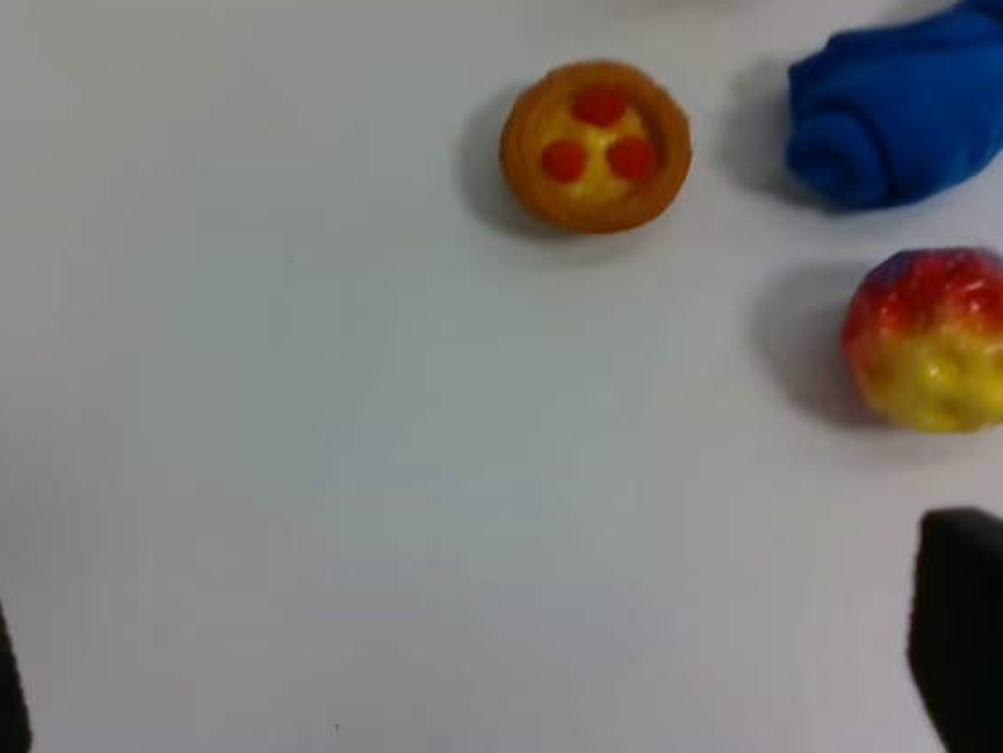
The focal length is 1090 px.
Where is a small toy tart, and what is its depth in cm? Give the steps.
Position in the image: (596, 141)
Edges: (501, 147), (690, 147)
Apparent size = 690 − 501 = 189 px
Physical size ≈ 7.1 cm
Distance from the camera = focal length × physical size ÷ apparent size = 1090 × 7.1 ÷ 189 = 40.9 cm
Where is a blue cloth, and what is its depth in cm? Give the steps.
Position in the image: (897, 105)
Edges: (880, 29), (948, 189)
Apparent size = √((948 − 880)² + (189 − 29)²) = 174 px
Physical size ≈ 6.3 cm
Distance from the camera = focal length × physical size ÷ apparent size = 1090 × 6.3 ÷ 174 = 39.5 cm
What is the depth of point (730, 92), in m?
0.457
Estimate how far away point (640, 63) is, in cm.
46.2
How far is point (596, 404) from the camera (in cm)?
41.9
